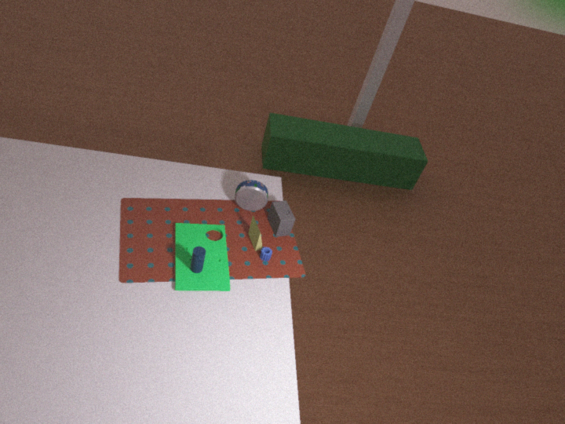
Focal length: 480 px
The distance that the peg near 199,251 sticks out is 60 millimeters.
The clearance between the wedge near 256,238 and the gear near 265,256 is 10 millimeters.
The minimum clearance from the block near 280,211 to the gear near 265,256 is 64 millimeters.
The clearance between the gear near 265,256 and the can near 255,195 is 134 millimeters.
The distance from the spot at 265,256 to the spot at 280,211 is 128 millimeters.
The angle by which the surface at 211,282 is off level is 0 degrees.
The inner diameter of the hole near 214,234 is 44 millimeters.
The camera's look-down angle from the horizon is 43 degrees.
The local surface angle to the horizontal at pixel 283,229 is 90 degrees.
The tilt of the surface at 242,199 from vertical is 0 degrees.
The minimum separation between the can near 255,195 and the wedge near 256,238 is 71 millimeters.
